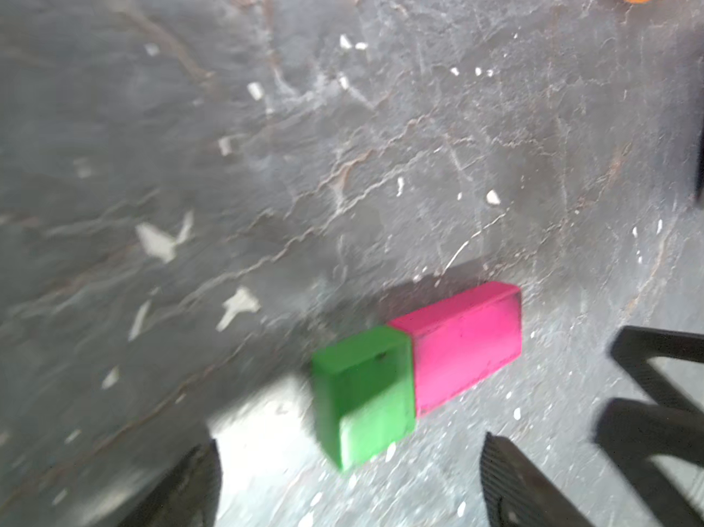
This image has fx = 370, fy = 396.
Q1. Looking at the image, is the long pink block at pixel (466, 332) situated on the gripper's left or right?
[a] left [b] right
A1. [b] right

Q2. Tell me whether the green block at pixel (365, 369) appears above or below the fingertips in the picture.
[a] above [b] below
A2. [a] above

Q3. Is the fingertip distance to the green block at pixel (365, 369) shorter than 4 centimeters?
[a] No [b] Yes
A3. [b] Yes

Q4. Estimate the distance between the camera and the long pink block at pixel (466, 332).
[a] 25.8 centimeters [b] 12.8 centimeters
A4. [b] 12.8 centimeters

